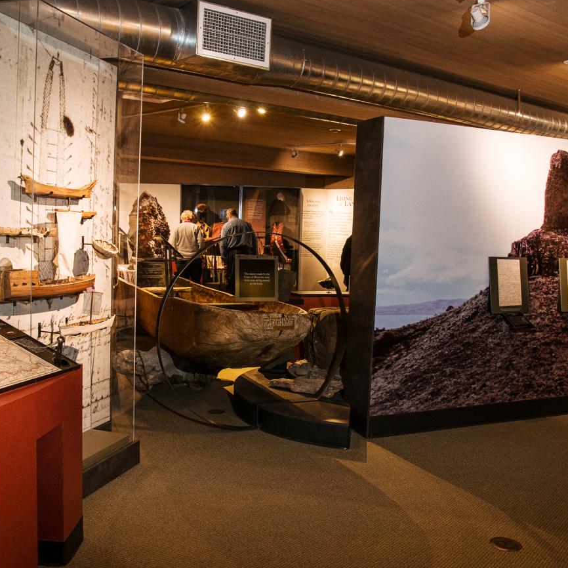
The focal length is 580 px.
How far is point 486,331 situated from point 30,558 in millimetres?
3403

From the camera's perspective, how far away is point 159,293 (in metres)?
5.83

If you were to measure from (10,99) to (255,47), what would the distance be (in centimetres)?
194

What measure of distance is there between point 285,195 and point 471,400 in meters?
6.29

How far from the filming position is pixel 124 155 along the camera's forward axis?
127 inches

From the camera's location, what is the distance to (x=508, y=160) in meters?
4.37

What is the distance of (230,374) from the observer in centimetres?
564

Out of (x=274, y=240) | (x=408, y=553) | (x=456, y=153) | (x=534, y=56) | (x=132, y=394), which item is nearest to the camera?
(x=408, y=553)

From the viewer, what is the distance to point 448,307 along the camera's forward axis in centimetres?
422

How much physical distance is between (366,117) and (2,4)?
5307 mm

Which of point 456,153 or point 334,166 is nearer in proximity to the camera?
point 456,153

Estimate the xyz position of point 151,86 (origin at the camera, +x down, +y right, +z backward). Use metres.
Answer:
(-1.80, -1.21, -5.31)

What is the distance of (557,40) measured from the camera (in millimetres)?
4857

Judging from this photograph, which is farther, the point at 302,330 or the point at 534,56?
the point at 534,56

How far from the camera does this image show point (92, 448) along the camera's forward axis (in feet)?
10.0

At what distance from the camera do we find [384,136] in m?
3.89

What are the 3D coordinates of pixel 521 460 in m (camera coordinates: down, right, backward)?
(1.13, 1.51, -3.73)

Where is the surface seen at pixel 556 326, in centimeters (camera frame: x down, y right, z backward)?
(34, 219, -469)

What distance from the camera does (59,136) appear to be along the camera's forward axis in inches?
113

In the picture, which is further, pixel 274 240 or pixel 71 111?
pixel 274 240

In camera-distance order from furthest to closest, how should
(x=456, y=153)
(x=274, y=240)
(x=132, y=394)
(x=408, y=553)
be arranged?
(x=274, y=240) → (x=456, y=153) → (x=132, y=394) → (x=408, y=553)

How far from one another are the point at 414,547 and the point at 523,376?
2.38 meters

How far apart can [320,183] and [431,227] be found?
25.5 ft
